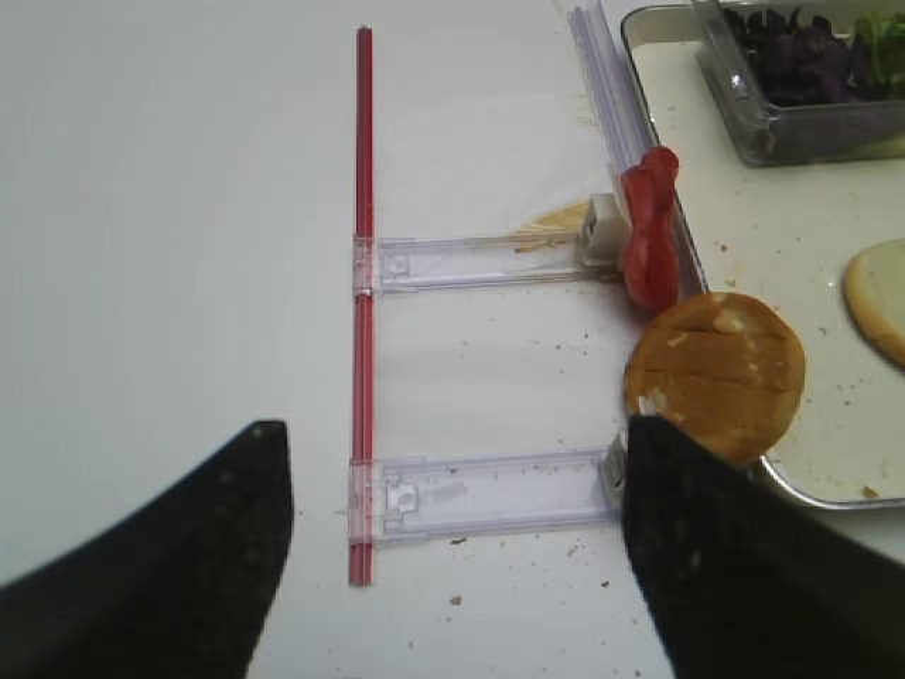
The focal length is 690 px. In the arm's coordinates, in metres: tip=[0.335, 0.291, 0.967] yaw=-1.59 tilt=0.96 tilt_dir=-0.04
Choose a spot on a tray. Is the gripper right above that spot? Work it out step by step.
Tray: at (778, 232)
Going straight down, the gripper lands at: (440, 647)
Offset right in the image ~ 0.201 m
Offset up in the image ~ 0.221 m
Image right, in the arm's axes = (cos(yaw), sin(yaw)) = (cos(-1.59), sin(-1.59)) = (-0.019, -1.000)
Image up, in the arm's axes = (-sin(yaw), cos(yaw)) = (1.000, -0.019)
Move = offset right * image right + offset up * image up = 0.201 * (-0.019, -1.000) + 0.221 * (1.000, -0.019) = (0.217, -0.205) m
Goal = tip + move = (0.335, 0.291) + (0.217, -0.205) = (0.552, 0.086) m
Distance to move = sqrt(0.217**2 + (-0.205)**2) = 0.299 m
Lined up (within 0.02 m)? 0.299 >= 0.02, so no
